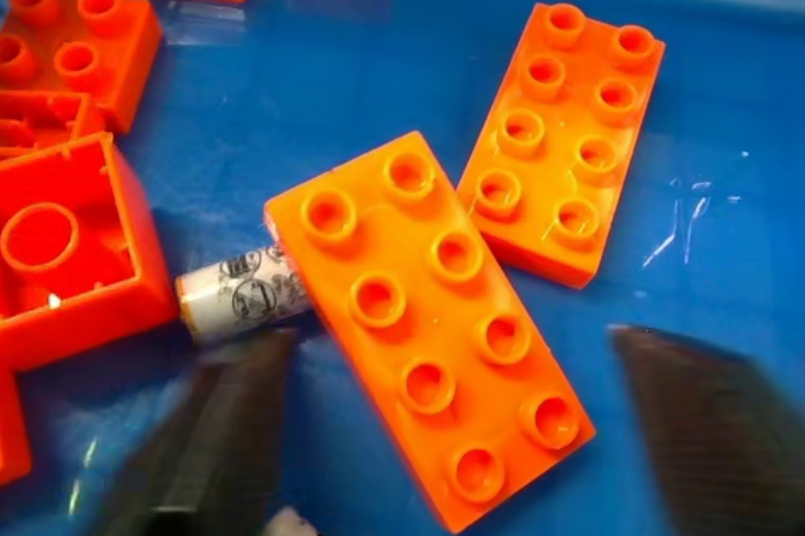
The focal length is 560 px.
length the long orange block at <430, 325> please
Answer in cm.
6.4 centimeters.

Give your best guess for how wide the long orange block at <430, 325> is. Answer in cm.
3.1 centimeters.

